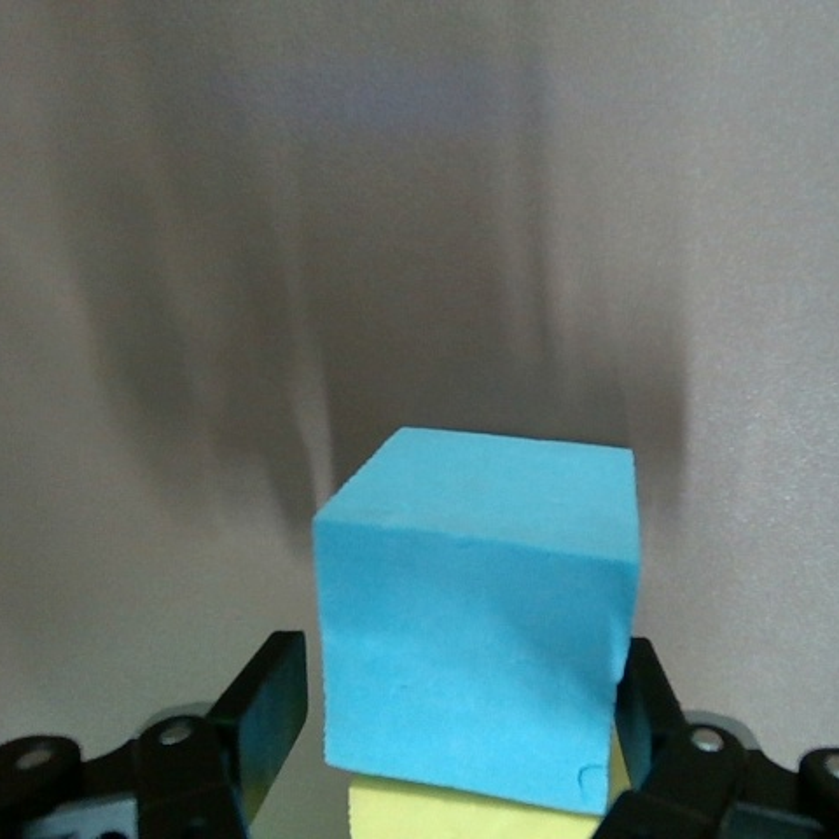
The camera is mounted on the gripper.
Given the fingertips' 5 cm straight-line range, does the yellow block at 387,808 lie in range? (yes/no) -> yes
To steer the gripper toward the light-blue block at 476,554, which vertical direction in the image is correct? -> up
